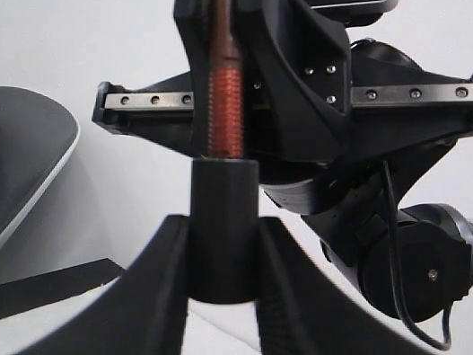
Operator: Give an estimate of the overall length of the black sleeve.
Robot: close to 33 mm
Operator: Looking at this photo, what's the depth of the bolt?
Robot: It's about 112 mm away.
Operator: In the real world, how wide is the black sleeve?
Robot: Looks like 17 mm.
